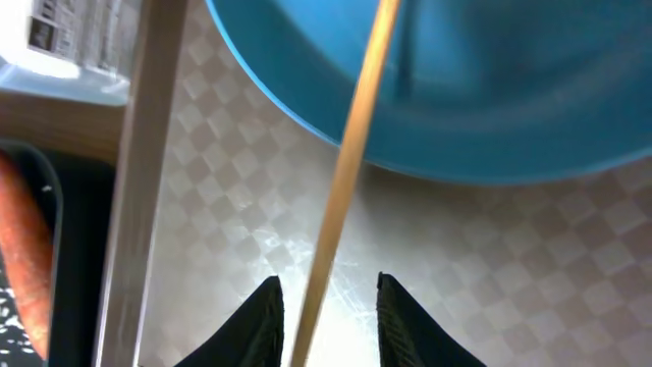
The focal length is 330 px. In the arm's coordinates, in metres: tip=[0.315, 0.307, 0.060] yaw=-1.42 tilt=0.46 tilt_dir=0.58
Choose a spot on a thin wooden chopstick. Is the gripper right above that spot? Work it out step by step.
Thin wooden chopstick: at (357, 143)
Where the gripper would land: (351, 252)
Gap right in the image ≈ 0.009 m
Gap up in the image ≈ 0.046 m
Image right, in the arm's axes = (cos(yaw), sin(yaw)) = (cos(-1.42), sin(-1.42)) = (0.150, -0.989)
Image up, in the arm's axes = (-sin(yaw), cos(yaw)) = (0.989, 0.150)
Move = gap right · image right + gap up · image up = 0.009 · (0.150, -0.989) + 0.046 · (0.989, 0.150) = (0.047, -0.002) m
New position = tip + move = (0.315, 0.307) + (0.047, -0.002) = (0.362, 0.305) m
Length of the move = √(0.047² + (-0.002)²) = 0.047 m
Lined up (within 0.02 m)? 0.047 ≥ 0.02, so no
